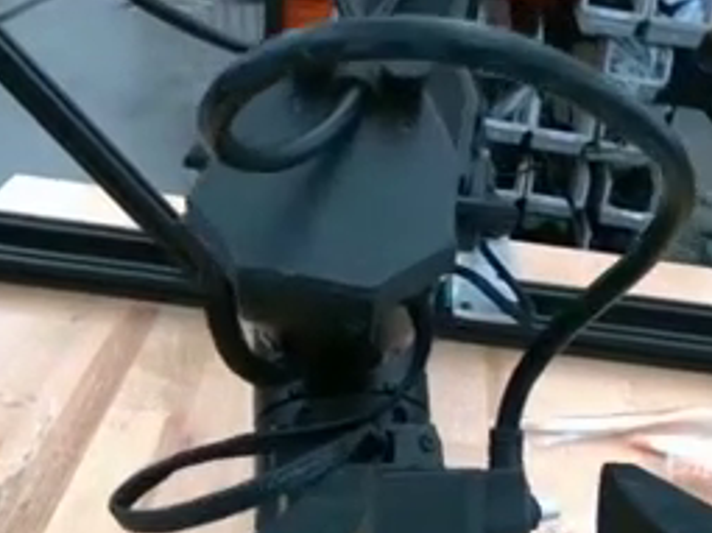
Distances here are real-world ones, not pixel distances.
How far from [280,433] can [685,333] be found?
18.93 inches

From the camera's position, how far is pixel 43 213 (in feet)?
2.401

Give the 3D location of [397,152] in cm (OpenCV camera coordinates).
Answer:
(1.0, -2.6, 21.0)

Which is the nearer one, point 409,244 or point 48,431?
point 409,244

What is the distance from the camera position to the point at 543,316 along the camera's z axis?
647 mm

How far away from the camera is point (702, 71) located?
211.7cm

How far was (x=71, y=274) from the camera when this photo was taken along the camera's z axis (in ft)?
2.104

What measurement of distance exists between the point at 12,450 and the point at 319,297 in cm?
34.7

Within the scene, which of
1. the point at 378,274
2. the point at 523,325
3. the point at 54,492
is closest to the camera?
the point at 378,274

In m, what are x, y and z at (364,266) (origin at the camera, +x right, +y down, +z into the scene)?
(0.002, 0.000, 0.202)

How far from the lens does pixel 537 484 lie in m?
0.509

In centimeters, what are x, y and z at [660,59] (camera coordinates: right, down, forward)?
(68.2, -45.8, 202.4)

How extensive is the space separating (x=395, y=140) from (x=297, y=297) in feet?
0.139

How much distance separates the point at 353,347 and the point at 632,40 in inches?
76.51

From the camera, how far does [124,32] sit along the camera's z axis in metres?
3.878

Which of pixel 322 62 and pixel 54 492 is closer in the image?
pixel 322 62

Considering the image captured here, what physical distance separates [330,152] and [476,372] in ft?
1.366

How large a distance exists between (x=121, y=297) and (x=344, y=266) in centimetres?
46.8

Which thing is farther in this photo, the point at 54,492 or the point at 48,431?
the point at 48,431

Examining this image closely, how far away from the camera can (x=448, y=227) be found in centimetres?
20.6

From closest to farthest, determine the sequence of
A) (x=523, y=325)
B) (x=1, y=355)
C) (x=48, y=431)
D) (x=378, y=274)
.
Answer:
(x=378, y=274) → (x=48, y=431) → (x=1, y=355) → (x=523, y=325)

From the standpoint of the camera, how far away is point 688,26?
1.961 meters

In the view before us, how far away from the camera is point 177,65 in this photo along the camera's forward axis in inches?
141.15
